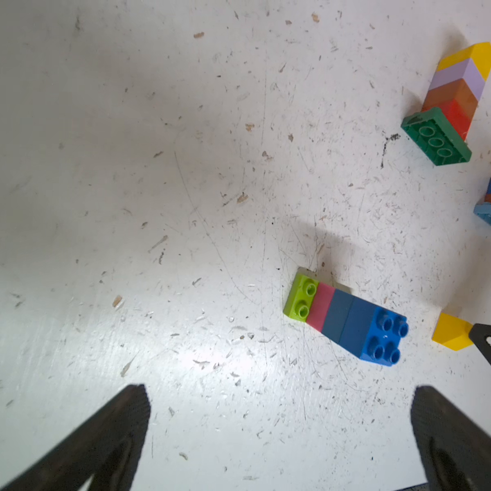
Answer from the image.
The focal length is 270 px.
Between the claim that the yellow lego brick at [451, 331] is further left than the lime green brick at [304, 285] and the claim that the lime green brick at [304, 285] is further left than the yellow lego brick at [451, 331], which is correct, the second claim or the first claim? the second claim
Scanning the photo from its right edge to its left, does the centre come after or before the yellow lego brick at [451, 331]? after
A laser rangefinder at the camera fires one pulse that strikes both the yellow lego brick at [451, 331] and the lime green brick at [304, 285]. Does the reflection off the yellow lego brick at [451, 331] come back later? yes
